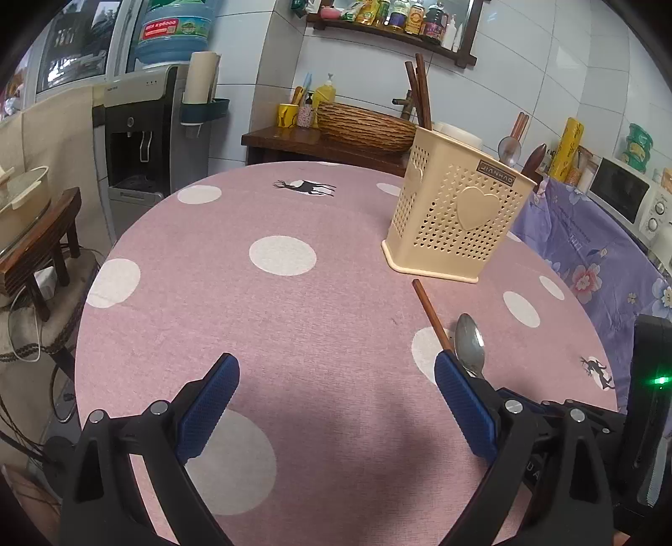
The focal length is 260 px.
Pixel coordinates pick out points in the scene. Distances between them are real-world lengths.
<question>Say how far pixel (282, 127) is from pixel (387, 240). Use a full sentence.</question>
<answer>A straight line from pixel (282, 127) to pixel (387, 240) would be 89.1 centimetres long.</answer>
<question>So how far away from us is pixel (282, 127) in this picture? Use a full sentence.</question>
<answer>Measured from the camera, pixel (282, 127) is 91.4 centimetres away.</answer>
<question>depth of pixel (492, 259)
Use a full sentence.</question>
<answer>From the lens, pixel (492, 259) is about 37.9 centimetres away.</answer>
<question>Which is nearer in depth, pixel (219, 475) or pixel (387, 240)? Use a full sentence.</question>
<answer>The nearer to the camera, of pixel (219, 475) and pixel (387, 240), is pixel (219, 475).</answer>
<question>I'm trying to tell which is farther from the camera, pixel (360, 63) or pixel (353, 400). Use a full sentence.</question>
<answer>Of pixel (360, 63) and pixel (353, 400), the more distant from the viewpoint is pixel (360, 63).</answer>
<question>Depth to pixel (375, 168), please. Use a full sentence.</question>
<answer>From the lens, pixel (375, 168) is about 74.3 centimetres away.</answer>
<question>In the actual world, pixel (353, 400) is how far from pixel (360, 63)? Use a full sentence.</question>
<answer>Measured point to point, pixel (353, 400) and pixel (360, 63) are 126.7 centimetres apart.</answer>
